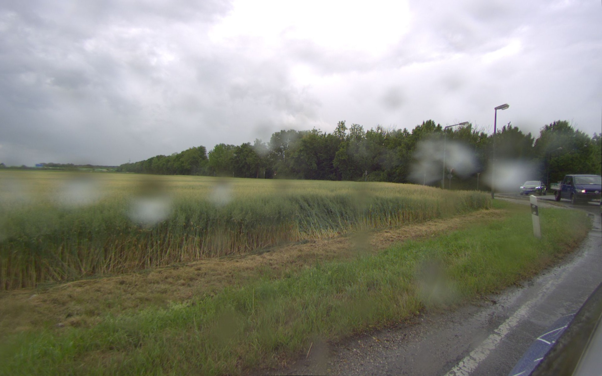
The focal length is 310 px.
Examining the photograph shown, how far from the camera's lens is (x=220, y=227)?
6.63 meters

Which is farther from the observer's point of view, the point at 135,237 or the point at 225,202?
the point at 225,202

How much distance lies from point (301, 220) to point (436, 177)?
5266 cm

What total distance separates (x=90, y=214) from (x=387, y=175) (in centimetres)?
6031

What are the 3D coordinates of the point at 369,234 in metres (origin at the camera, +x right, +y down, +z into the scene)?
(2.13, 1.42, 9.15)

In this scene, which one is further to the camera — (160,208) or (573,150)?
(573,150)

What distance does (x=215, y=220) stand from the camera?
658 centimetres

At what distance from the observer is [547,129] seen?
49090 mm

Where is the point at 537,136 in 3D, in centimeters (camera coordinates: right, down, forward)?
(3745, -721, 4838)

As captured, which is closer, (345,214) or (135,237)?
(135,237)

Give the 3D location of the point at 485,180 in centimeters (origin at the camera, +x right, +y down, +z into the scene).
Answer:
(3134, -61, 5186)

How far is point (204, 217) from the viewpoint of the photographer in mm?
6915

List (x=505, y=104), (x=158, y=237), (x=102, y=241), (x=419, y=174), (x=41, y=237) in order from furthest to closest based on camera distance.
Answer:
(x=419, y=174)
(x=505, y=104)
(x=158, y=237)
(x=102, y=241)
(x=41, y=237)

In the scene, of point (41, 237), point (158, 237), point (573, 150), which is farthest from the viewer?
point (573, 150)

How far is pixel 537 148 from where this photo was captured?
47491 mm

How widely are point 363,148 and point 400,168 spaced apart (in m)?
11.2

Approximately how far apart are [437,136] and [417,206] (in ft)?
155

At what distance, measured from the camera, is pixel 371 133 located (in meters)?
65.5

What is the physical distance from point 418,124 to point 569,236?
57920 mm

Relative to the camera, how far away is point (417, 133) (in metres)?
59.5

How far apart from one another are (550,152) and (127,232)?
5871 centimetres

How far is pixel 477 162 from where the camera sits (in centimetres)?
4878

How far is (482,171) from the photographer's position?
4943cm
